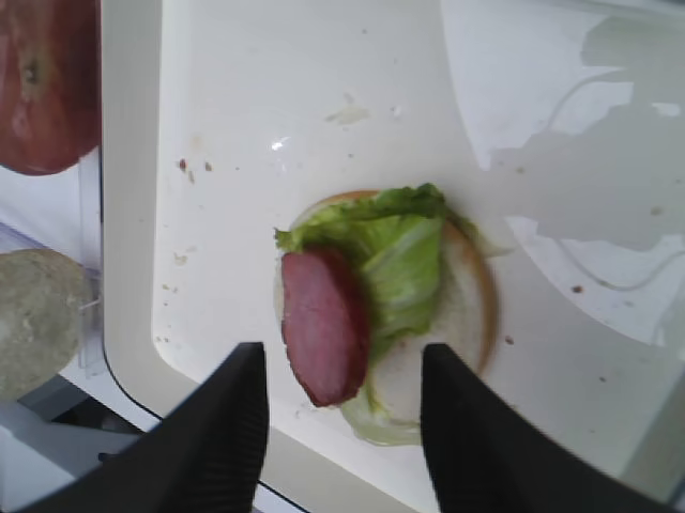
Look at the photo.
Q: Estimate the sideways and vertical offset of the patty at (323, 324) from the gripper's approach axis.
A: Left by 0.007 m and down by 0.025 m.
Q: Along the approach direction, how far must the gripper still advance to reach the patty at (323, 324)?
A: About 0.053 m.
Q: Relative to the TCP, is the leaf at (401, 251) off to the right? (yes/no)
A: yes
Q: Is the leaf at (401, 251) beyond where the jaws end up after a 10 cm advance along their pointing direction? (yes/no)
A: no
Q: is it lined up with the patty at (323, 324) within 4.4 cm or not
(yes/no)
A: yes
